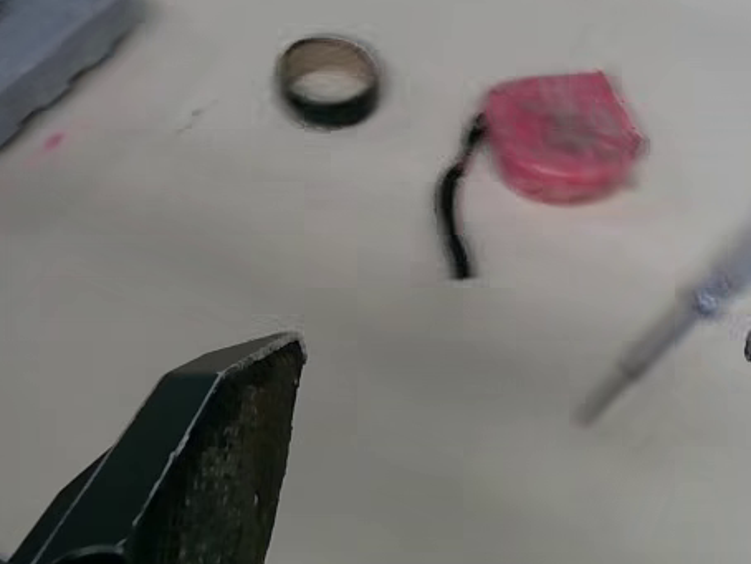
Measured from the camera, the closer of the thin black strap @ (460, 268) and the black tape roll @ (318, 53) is the thin black strap.
